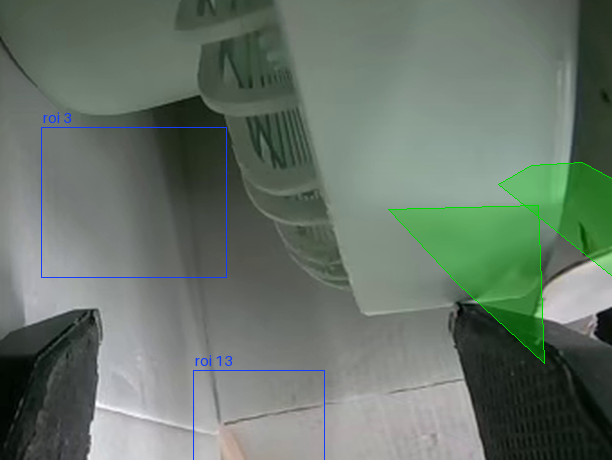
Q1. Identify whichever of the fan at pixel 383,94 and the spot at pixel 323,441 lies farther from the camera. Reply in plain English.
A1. It's the spot at pixel 323,441.

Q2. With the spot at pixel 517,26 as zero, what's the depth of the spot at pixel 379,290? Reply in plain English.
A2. The spot at pixel 379,290 sits 30 mm further back.

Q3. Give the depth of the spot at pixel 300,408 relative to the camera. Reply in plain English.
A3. Estimated at 192 mm.

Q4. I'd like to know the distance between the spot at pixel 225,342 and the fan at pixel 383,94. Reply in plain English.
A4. approx 137 mm

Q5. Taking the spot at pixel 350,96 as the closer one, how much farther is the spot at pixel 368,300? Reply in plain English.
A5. 29 mm farther.

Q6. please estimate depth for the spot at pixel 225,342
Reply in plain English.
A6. I'd estimate 197 mm.

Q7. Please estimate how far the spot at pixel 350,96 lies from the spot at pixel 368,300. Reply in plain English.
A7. Just about 38 mm.

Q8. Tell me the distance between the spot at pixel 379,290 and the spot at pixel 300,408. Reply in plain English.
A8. roughly 103 mm

